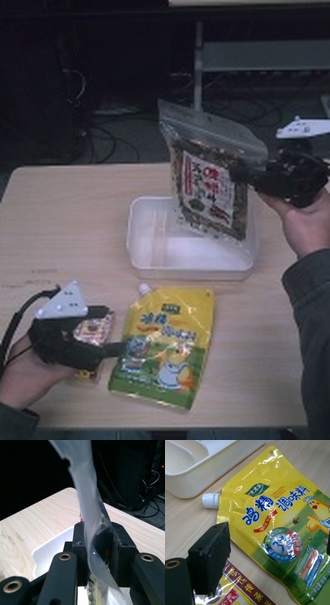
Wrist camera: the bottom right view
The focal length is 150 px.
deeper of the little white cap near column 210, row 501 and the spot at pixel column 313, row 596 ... the little white cap near column 210, row 501
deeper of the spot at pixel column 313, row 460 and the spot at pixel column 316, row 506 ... the spot at pixel column 313, row 460
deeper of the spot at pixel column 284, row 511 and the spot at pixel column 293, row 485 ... the spot at pixel column 293, row 485
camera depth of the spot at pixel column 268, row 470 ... 23.2 centimetres
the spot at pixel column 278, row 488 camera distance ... 20.9 centimetres
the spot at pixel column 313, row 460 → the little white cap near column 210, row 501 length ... 21.4 centimetres
